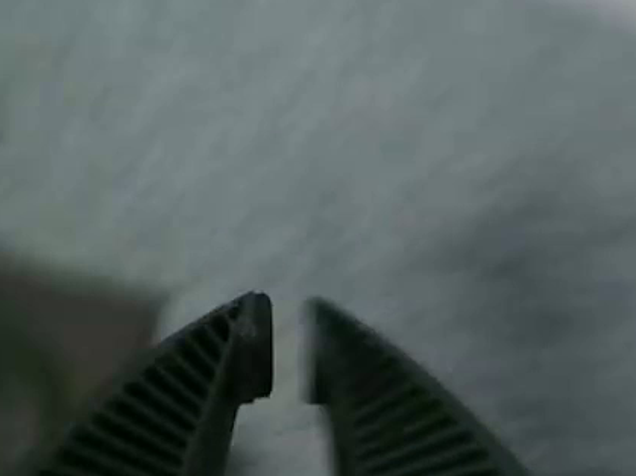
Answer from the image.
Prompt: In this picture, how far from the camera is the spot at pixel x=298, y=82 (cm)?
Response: It's roughly 32.7 cm from the lens.

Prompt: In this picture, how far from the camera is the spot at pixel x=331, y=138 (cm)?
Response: It's roughly 32.3 cm from the lens.

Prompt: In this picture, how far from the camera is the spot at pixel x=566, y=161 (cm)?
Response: It's roughly 34.1 cm from the lens.

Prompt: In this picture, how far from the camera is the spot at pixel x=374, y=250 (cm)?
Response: It's roughly 31.3 cm from the lens.

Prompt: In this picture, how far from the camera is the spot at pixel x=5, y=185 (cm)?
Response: It's roughly 29.4 cm from the lens.

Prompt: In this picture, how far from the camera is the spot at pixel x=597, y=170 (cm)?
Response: It's roughly 34.3 cm from the lens.

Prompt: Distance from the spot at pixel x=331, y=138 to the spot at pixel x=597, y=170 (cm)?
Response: About 13.6 cm apart.

